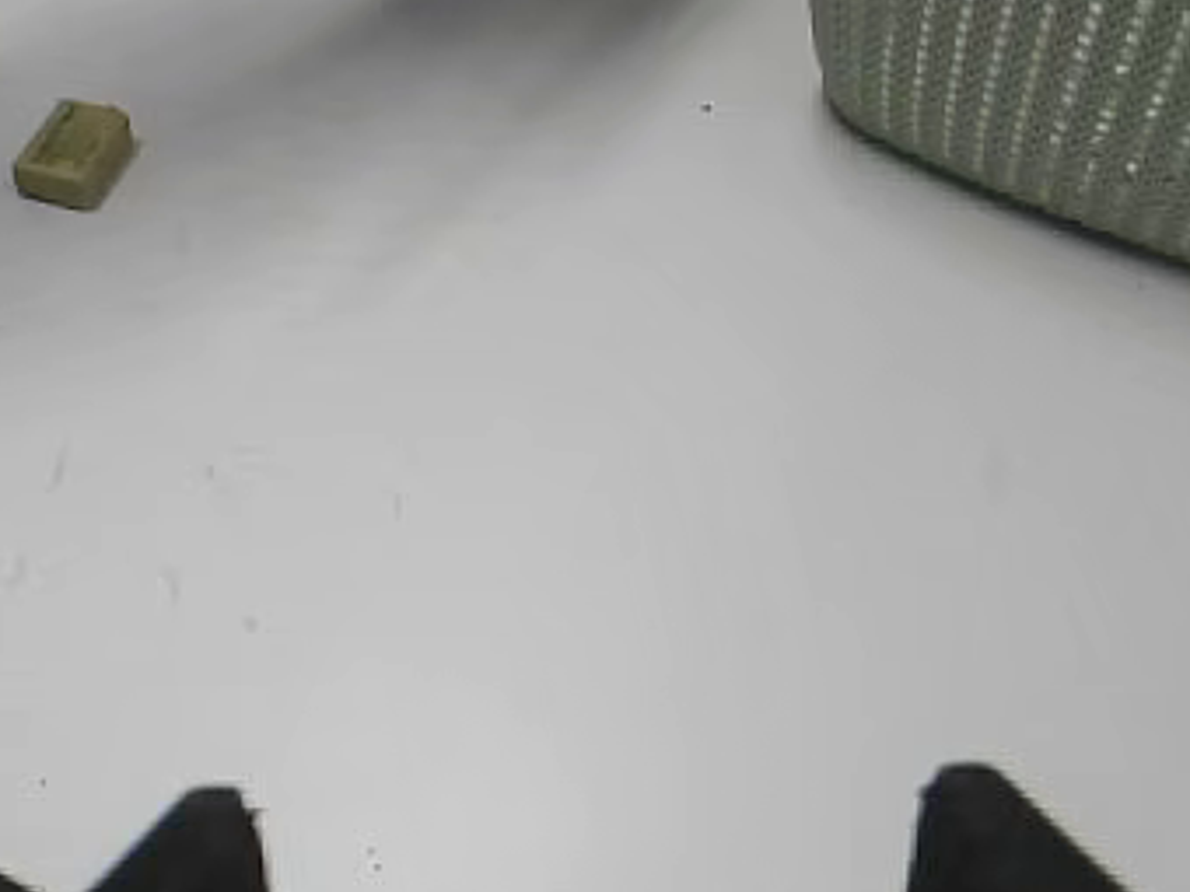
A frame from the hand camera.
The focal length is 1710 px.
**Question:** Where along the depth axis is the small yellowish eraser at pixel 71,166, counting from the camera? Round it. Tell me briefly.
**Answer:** The depth of the small yellowish eraser at pixel 71,166 is 48 centimeters.

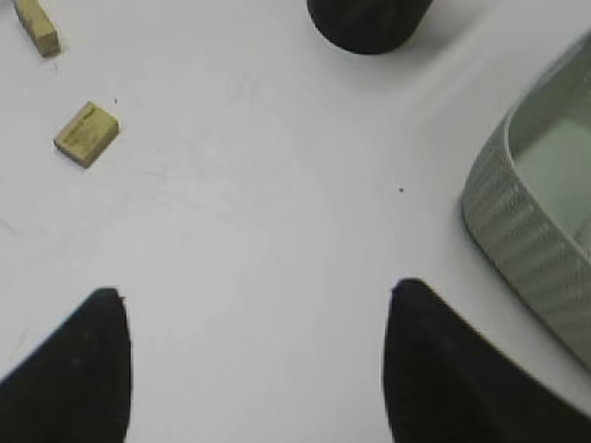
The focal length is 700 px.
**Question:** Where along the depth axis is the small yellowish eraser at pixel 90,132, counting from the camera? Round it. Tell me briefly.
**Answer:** The depth of the small yellowish eraser at pixel 90,132 is 39 centimeters.

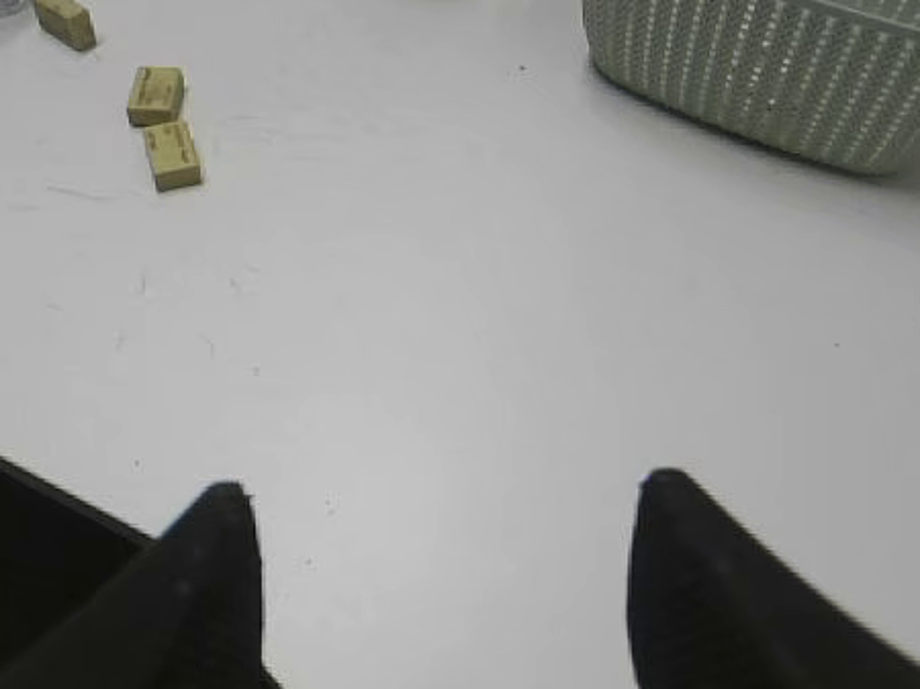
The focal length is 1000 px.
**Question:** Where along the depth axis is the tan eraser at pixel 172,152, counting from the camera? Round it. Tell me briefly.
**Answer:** The depth of the tan eraser at pixel 172,152 is 46 centimeters.

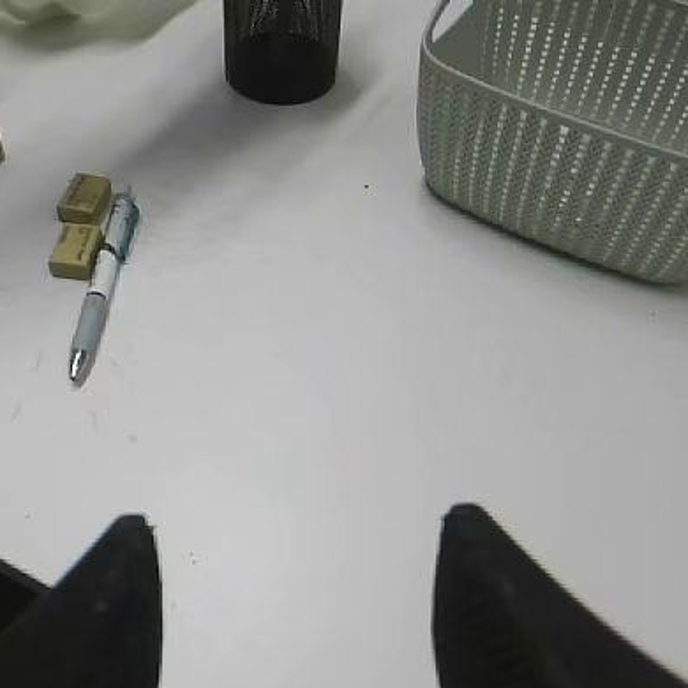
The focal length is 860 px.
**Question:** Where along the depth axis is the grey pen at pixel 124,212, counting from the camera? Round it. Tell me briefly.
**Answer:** The depth of the grey pen at pixel 124,212 is 50 centimeters.

